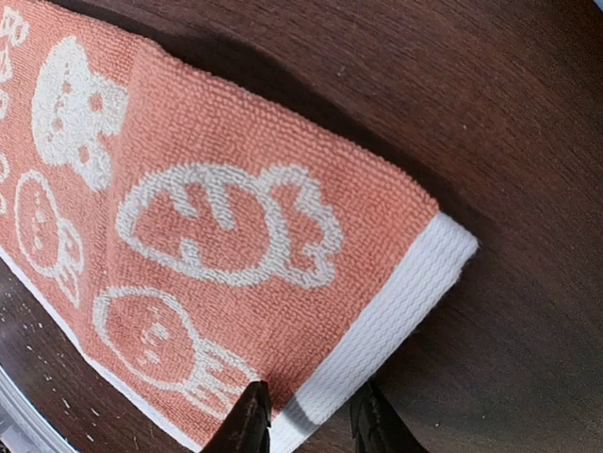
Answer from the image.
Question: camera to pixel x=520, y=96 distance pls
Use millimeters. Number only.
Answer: 62

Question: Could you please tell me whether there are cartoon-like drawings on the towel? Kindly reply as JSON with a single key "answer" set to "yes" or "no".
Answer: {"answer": "yes"}

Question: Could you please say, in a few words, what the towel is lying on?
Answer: On a dark brown surface

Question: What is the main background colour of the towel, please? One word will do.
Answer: Orange

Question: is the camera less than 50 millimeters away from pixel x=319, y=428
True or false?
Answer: false

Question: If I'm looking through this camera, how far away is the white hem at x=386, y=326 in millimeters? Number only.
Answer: 77

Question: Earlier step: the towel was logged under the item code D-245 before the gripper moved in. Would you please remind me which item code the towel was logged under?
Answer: The towel was logged under item code D-245.

